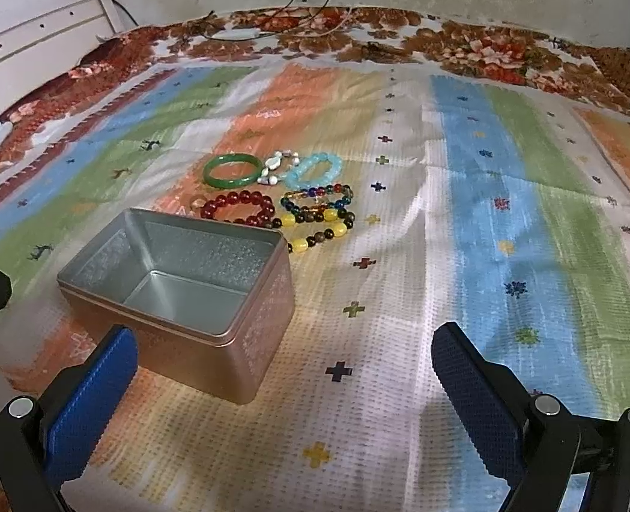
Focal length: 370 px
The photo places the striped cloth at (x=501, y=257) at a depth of 31.9 cm.
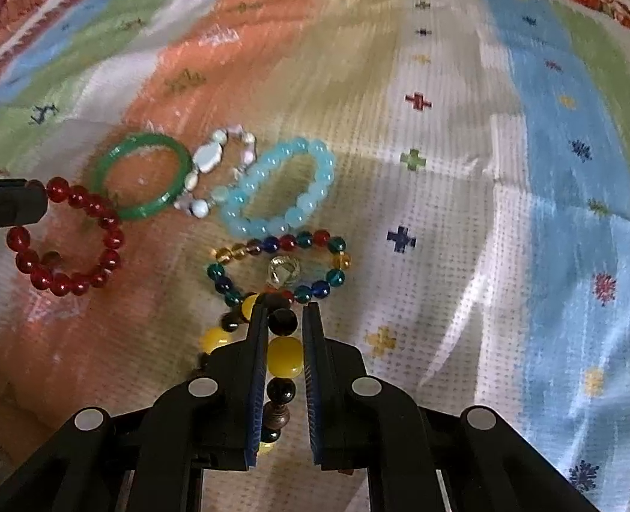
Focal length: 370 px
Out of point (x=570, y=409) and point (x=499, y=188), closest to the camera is point (x=570, y=409).
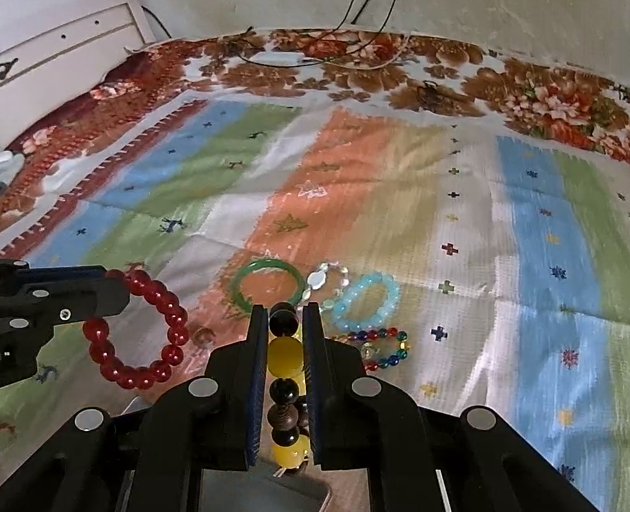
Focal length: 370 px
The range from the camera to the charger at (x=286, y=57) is 88.5 cm.
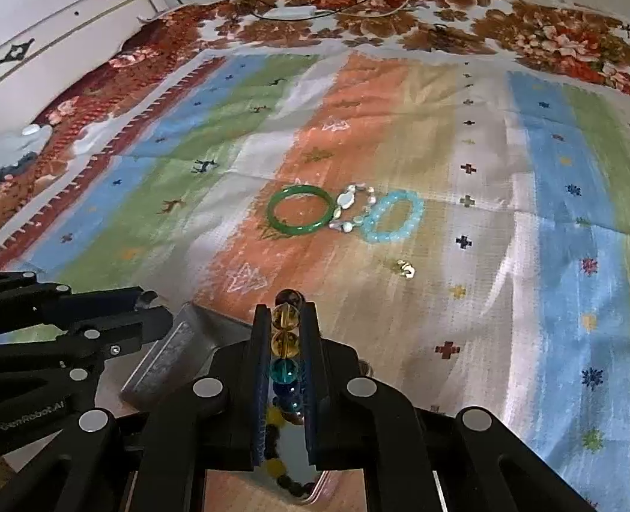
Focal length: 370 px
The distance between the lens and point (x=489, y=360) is 26.0 cm.
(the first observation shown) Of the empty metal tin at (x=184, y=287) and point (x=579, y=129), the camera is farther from point (x=579, y=129).
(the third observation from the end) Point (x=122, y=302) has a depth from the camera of 18.8 cm.
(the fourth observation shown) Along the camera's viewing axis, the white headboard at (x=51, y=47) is 72.5 cm out.
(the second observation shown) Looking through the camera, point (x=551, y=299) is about 18.1 cm away.
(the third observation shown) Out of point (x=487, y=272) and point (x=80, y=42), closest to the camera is point (x=487, y=272).
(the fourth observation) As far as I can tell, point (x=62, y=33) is 74.6 cm from the camera.
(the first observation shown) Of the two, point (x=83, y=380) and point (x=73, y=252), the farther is point (x=73, y=252).
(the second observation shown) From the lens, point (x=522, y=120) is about 23.5 cm away.
